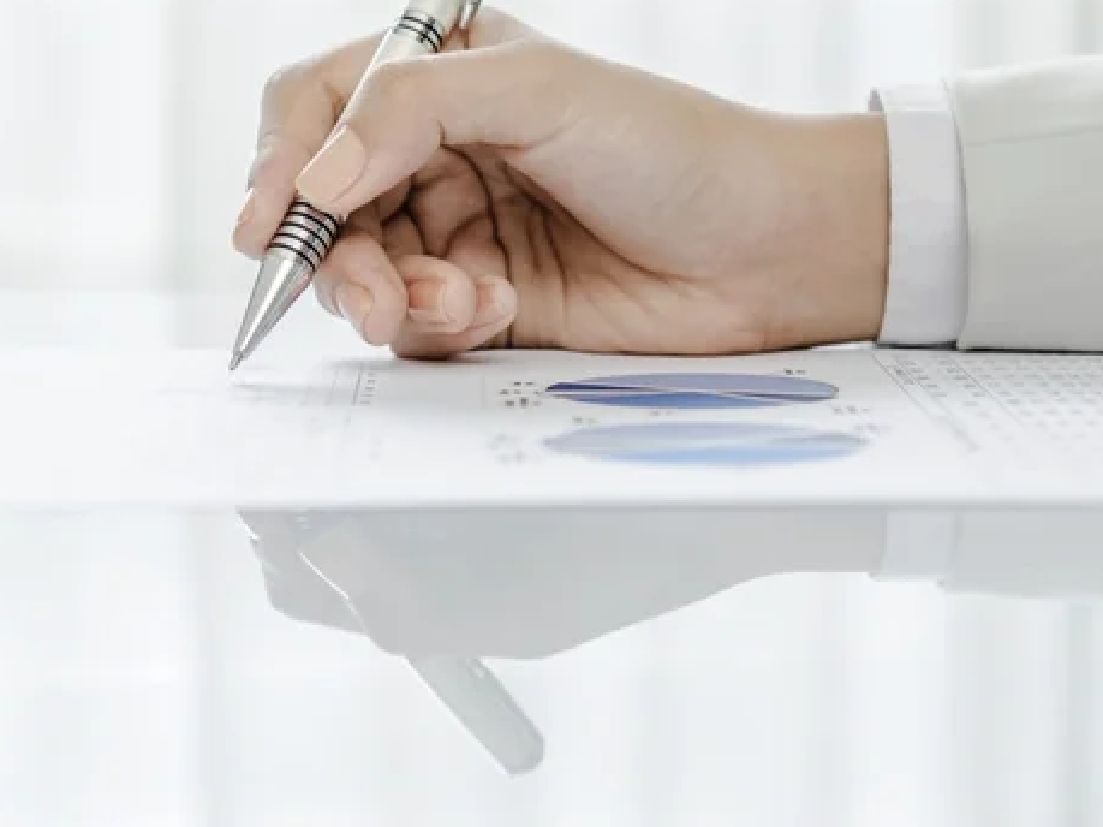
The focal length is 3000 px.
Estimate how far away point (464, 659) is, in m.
0.43
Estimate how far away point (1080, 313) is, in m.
0.66
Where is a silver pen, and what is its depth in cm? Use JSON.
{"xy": [404, 42], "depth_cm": 67.4}
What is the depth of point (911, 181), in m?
0.69
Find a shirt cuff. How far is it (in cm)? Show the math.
Location: (923, 217)
Endpoints: (919, 85), (928, 344)
Size in the image = √((928 − 919)² + (344 − 85)²) = 259 px
Actual size ≈ 5.9 cm
Distance = focal length × actual size ÷ size in the image = 3000 × 5.9 ÷ 259 = 68.3 cm
